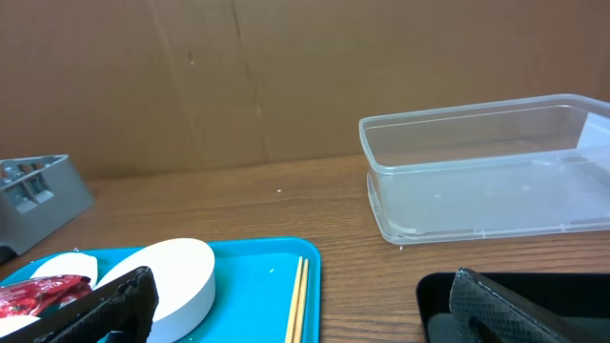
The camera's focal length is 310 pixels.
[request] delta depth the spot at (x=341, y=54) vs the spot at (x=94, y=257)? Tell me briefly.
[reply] 5.8 inches behind.
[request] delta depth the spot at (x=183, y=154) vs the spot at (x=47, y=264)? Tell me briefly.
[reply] 11.3 inches behind.
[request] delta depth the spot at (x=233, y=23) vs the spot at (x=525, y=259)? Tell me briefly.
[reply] 8.4 inches behind.
